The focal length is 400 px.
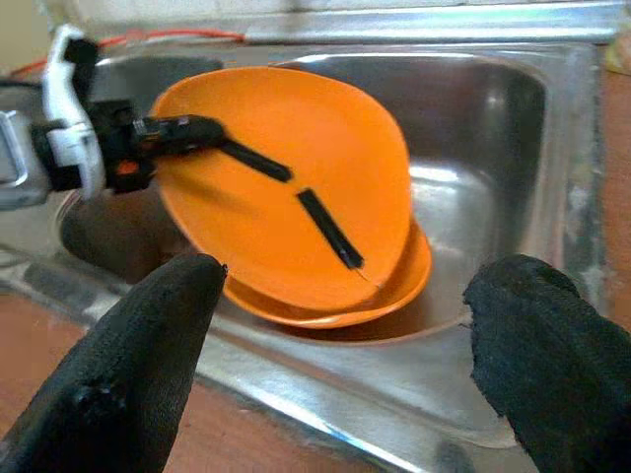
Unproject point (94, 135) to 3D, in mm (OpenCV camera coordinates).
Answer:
(-145, -65, 260)

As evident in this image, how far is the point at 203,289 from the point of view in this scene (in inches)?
3.64

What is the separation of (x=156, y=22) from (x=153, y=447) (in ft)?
2.508

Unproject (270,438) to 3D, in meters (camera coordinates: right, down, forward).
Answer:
(-0.016, 0.077, 0.149)

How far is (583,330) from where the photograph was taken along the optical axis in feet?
0.218

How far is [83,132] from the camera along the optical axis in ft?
0.836

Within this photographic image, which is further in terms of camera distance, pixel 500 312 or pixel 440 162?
pixel 440 162

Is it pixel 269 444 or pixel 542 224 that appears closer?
pixel 269 444

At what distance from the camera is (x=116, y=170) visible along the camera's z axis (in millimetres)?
274

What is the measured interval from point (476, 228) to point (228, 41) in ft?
1.471

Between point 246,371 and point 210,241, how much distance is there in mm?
139

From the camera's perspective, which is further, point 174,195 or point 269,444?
point 174,195

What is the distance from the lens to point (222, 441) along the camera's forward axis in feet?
0.499

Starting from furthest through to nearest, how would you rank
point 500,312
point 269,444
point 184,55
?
point 184,55
point 269,444
point 500,312

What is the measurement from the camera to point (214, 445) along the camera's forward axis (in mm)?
151

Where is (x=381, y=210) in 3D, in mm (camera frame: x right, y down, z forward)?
(58, -20, 339)

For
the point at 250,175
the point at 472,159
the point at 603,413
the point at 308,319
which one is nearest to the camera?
the point at 603,413

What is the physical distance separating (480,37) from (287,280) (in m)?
0.341

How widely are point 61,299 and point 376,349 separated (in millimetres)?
180

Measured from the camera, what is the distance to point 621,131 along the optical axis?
270mm

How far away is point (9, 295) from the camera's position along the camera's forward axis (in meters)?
0.237

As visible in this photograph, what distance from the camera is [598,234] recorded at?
0.639ft

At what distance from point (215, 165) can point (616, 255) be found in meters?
0.275
